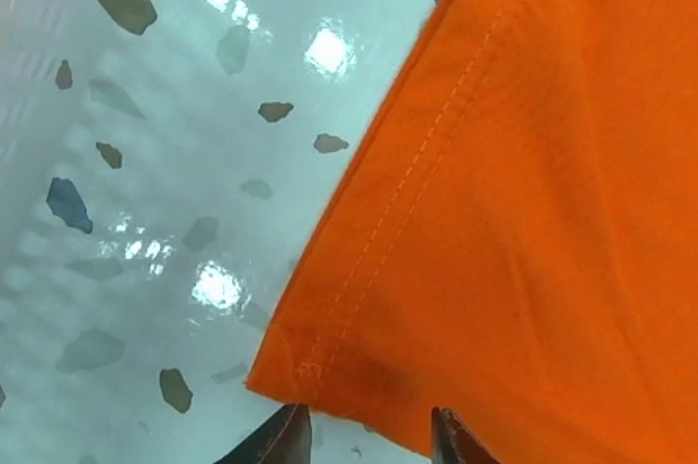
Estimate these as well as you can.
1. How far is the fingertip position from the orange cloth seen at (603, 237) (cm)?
Something like 8.4 centimetres.
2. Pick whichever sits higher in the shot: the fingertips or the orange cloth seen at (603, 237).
In the shot, the orange cloth seen at (603, 237) appears higher than the fingertips.
